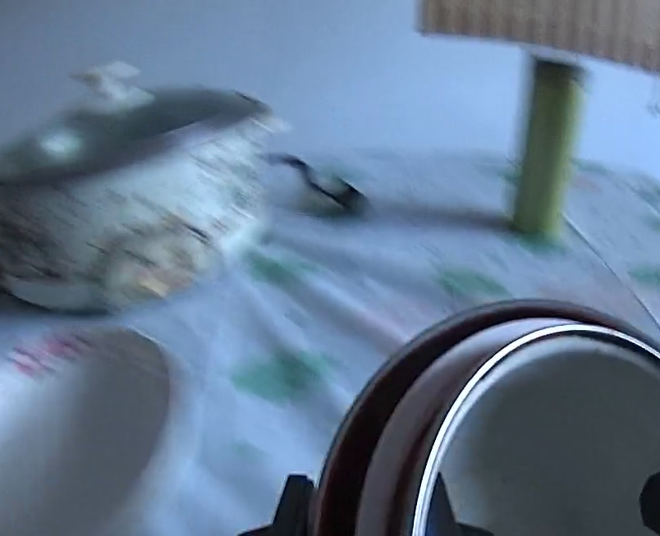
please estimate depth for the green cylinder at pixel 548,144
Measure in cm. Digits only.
44.5
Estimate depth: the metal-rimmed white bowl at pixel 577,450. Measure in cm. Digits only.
12.4
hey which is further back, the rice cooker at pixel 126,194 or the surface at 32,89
surface at 32,89
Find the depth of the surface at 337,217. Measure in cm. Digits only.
51.4
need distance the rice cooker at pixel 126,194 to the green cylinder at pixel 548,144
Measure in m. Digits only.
0.374
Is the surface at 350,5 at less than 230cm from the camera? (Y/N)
Y
